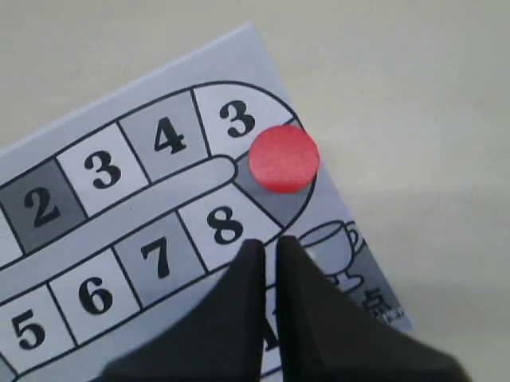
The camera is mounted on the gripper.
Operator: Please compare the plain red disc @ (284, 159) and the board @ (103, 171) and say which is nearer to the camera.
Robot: The plain red disc.
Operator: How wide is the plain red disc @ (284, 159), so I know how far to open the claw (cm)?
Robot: Around 3 cm.
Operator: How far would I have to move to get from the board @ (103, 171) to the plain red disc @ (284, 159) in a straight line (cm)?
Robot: Around 12 cm.
